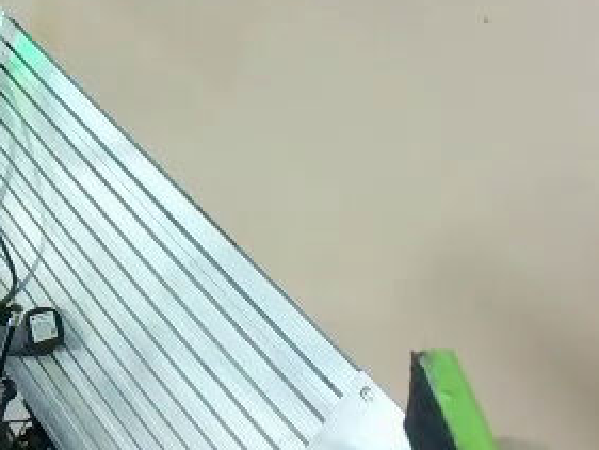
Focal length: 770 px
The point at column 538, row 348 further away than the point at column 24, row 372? No.
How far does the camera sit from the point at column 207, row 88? It's roughly 17.3 in from the lens.
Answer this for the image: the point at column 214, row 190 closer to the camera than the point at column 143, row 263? Yes.
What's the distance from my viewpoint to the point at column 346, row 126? I'd say 15.0 in.
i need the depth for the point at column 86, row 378 31.7 in, roughly.
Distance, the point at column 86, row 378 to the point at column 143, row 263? roughly 7.2 in
